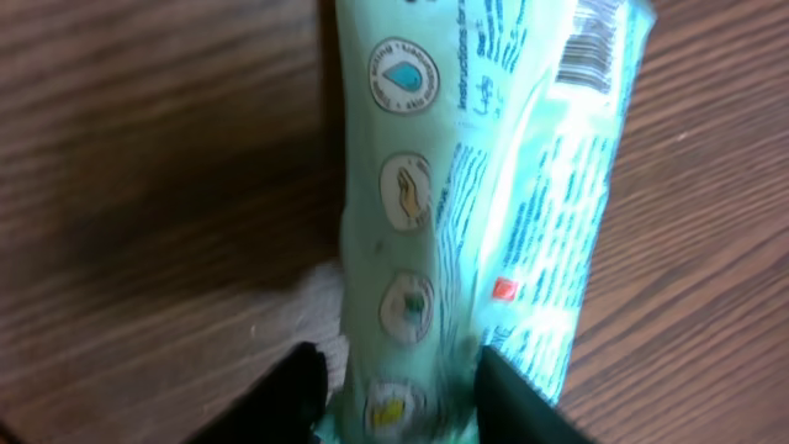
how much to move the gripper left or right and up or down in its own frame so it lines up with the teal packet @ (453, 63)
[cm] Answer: right: 1.1 cm, up: 6.6 cm
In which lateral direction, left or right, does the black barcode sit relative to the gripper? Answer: right
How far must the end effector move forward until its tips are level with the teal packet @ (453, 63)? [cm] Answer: about 0.6 cm
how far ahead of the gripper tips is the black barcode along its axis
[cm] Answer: about 1.6 cm
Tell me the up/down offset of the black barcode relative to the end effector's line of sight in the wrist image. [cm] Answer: up: 6.7 cm
